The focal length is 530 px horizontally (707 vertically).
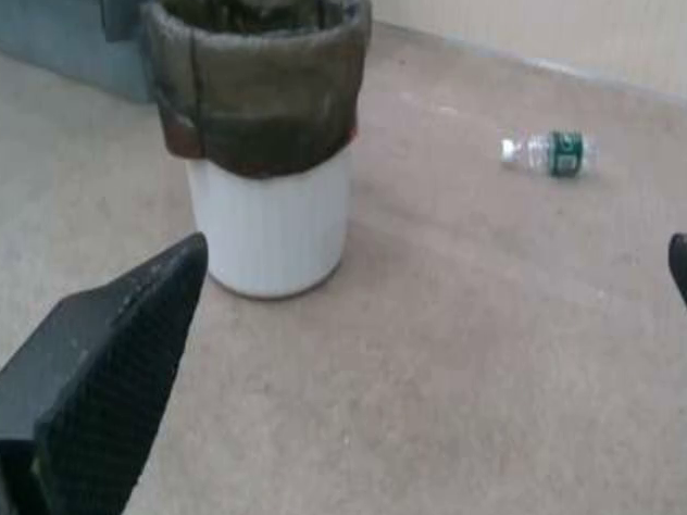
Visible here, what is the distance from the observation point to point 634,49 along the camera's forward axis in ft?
4.263

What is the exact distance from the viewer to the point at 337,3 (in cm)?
67.0

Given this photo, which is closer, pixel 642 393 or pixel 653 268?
pixel 642 393

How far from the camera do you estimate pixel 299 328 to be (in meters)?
0.648

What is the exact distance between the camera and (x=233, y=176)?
607 mm

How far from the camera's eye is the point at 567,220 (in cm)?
84.7

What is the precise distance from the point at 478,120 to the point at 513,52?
44.8cm

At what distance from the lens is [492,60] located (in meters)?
1.432

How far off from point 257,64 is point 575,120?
871 millimetres

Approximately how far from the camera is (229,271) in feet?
2.243

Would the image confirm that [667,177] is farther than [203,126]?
Yes

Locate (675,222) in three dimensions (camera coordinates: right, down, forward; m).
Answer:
(0.564, -0.044, 0.848)

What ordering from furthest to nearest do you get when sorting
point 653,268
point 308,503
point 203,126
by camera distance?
1. point 653,268
2. point 203,126
3. point 308,503

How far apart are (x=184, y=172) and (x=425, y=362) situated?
0.531m

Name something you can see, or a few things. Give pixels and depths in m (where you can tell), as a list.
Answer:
- clear bottle (550, 154)
- trash bin (269, 220): 0.630 m

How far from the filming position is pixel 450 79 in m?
1.295

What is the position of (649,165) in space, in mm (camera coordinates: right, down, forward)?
(610, -137, 1000)

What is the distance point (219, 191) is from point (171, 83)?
103 mm
